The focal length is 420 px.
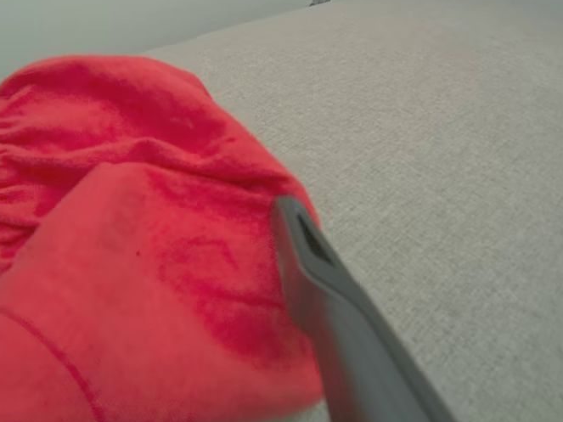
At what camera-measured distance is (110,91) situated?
112mm

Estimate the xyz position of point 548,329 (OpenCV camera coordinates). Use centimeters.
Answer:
(11.5, 5.2, 20.8)

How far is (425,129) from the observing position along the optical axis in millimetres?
311

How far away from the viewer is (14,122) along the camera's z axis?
102mm

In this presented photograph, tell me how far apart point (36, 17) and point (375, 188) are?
1.790 ft

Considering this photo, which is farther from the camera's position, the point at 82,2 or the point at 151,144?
the point at 82,2

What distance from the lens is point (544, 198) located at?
276mm

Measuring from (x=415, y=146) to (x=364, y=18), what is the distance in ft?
0.951

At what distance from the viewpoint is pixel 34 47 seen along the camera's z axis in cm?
53.8

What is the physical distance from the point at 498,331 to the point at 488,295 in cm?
1.9

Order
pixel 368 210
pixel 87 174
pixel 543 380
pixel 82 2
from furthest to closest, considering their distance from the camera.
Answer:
pixel 82 2
pixel 368 210
pixel 543 380
pixel 87 174

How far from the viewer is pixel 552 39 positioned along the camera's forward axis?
53.6cm

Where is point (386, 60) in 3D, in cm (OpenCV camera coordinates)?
(9.6, -14.0, 40.2)

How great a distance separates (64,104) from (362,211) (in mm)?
169

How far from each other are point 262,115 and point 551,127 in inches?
8.64

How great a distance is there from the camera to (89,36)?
60.3 cm

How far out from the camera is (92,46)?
61.6cm

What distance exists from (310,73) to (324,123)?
8.6cm

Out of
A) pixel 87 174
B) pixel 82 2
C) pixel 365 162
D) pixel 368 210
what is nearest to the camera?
pixel 87 174

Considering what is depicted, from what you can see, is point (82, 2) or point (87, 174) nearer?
point (87, 174)

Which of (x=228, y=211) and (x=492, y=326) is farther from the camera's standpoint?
(x=492, y=326)

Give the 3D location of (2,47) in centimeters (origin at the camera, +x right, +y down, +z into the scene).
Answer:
(-38.6, -22.9, 50.0)

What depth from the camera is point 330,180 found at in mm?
254
